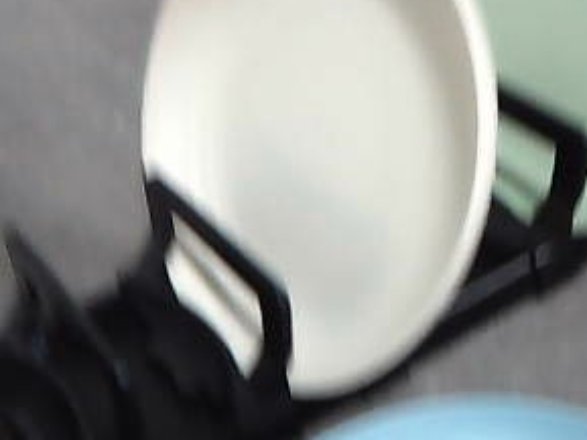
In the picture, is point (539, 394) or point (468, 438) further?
point (539, 394)

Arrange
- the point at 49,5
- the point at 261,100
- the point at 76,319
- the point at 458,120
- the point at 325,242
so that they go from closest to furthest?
the point at 458,120
the point at 76,319
the point at 325,242
the point at 261,100
the point at 49,5

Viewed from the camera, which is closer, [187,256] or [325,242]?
[325,242]

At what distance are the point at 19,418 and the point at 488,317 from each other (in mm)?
204

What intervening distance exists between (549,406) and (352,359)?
0.259 ft

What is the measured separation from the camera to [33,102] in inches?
23.38

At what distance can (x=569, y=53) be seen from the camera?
1.454 ft

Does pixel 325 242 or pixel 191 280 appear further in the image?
pixel 191 280

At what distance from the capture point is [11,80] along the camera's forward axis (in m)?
0.620

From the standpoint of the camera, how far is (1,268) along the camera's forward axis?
0.468 metres

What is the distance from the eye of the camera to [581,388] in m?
0.376

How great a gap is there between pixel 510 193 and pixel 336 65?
118 millimetres

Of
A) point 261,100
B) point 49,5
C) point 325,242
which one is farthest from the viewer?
point 49,5

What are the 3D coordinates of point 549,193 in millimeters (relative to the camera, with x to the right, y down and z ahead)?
(114, -12, 410)

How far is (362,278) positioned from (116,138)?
253 mm

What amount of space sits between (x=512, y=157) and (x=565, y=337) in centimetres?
9.6

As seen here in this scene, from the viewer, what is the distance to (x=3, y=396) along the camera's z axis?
38.1 cm

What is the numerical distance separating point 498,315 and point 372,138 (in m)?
0.111

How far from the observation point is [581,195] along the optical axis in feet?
1.322

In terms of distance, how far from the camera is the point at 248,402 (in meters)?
0.356

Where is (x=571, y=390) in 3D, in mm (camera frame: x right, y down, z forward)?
(115, 70, 375)

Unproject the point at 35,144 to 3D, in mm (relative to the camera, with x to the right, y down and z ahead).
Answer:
(-153, -44, 555)

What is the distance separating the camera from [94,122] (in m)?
0.571
